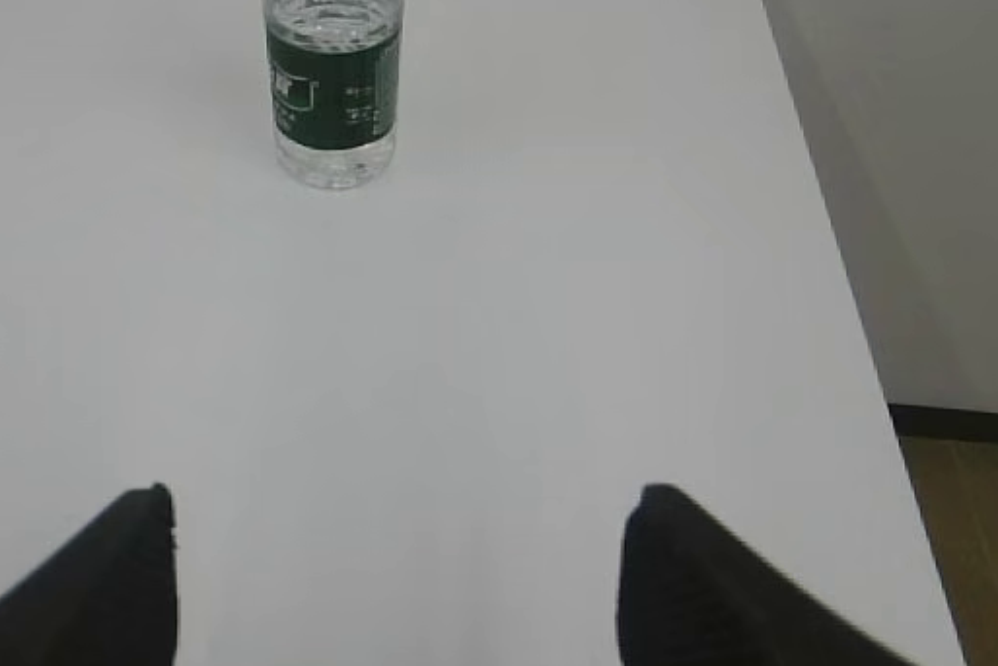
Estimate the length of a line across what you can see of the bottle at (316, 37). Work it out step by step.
Physical span: about 5.8 cm
Edges: (265, 37), (401, 37)
Apparent span = 401 - 265 = 136 px
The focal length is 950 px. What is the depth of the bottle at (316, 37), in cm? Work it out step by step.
Distance from the camera = focal length * physical span / apparent span = 950 * 5.8 / 136 = 40.5 cm
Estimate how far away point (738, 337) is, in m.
0.424
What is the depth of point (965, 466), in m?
1.249
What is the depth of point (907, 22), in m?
0.755
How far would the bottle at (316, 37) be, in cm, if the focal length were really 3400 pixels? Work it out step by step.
Distance from the camera = focal length * physical span / apparent span = 3400 * 5.8 / 136 = 145.0 cm
